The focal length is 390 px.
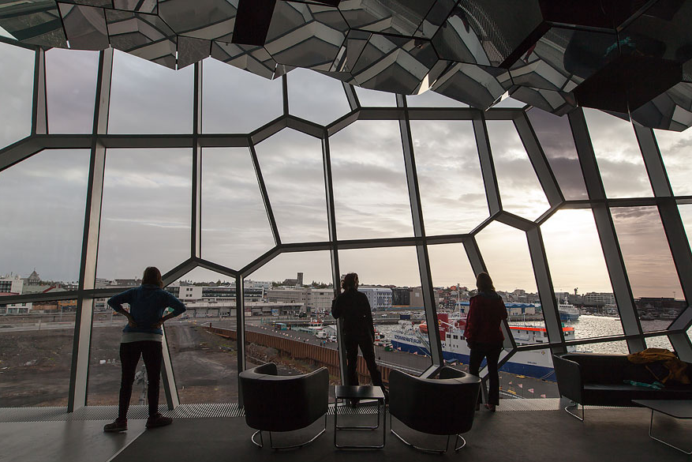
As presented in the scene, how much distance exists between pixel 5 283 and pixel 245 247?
282cm

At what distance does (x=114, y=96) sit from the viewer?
5357 millimetres

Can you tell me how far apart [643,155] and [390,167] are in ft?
13.9

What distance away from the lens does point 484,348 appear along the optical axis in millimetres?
4481

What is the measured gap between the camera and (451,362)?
17.1 ft

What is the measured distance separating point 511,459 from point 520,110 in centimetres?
506

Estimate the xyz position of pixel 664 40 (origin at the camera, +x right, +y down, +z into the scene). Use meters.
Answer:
(2.75, -1.64, 3.30)

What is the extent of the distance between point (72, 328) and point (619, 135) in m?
8.39

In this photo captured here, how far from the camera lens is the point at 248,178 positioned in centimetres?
548

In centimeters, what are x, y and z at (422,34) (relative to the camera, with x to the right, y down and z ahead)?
(69, -178, 350)

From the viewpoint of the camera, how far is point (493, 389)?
14.6 feet

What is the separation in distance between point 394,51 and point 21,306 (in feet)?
17.0

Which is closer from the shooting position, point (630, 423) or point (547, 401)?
point (630, 423)

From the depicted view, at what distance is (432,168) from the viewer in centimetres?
585

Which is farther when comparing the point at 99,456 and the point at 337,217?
the point at 337,217

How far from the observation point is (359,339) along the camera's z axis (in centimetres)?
445

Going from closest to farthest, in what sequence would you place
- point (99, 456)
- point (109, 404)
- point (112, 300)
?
point (99, 456), point (112, 300), point (109, 404)

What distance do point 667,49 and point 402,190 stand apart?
10.7 feet

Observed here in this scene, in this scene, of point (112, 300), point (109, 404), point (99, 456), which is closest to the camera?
point (99, 456)

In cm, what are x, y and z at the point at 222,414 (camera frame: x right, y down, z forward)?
(-136, 203, 429)

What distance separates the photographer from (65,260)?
4.88 metres

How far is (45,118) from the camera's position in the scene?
5148mm

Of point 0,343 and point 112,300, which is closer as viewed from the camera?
point 112,300
